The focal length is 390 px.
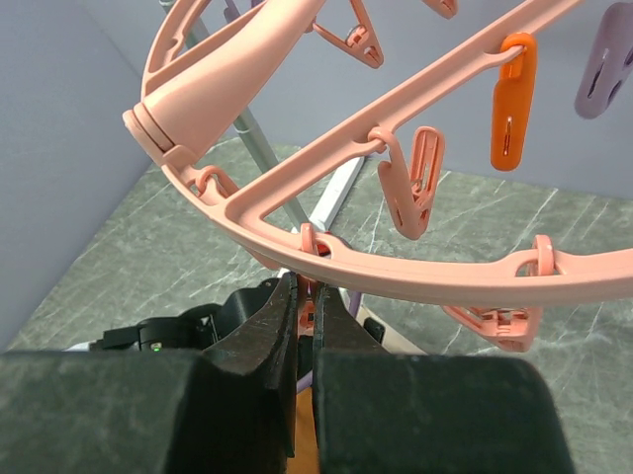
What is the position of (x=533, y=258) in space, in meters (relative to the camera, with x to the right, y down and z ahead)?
(0.056, 0.006, 0.103)

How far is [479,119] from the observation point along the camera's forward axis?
511 millimetres

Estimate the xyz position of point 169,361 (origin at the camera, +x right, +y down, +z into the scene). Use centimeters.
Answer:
(-1.4, 1.1, 3.4)

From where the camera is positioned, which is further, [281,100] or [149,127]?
[281,100]

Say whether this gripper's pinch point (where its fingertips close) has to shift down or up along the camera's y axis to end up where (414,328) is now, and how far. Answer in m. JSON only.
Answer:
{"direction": "down", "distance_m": 0.101}

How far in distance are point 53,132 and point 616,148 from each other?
880mm

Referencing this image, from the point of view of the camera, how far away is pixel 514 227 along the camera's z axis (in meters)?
0.528

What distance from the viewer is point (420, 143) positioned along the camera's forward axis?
17.8 cm

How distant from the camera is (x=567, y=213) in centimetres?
51.5

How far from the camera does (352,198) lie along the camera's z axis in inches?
25.10

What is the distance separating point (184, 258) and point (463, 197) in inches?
18.63

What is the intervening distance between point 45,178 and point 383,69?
2.075ft

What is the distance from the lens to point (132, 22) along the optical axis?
0.680 meters

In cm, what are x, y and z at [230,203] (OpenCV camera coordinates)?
(-3.3, -1.1, 13.7)

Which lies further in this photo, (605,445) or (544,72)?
(544,72)

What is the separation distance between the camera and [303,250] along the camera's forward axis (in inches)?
4.95

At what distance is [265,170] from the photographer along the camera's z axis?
450 millimetres

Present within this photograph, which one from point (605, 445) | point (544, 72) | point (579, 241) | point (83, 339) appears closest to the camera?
point (605, 445)

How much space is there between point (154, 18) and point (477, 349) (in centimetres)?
70.5

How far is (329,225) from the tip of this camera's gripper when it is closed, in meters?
0.474

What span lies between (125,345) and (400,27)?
1.445 ft

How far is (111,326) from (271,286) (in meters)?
0.487

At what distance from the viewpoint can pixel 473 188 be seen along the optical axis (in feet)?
1.905

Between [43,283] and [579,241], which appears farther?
[43,283]

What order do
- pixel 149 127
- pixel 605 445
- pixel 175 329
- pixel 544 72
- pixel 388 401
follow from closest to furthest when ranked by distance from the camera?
pixel 388 401, pixel 149 127, pixel 175 329, pixel 605 445, pixel 544 72

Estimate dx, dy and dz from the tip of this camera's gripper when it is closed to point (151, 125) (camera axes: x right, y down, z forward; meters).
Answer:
(-0.062, -0.061, 0.002)

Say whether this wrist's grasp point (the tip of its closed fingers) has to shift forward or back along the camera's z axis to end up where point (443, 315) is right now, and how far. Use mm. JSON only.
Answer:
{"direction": "forward", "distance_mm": 344}
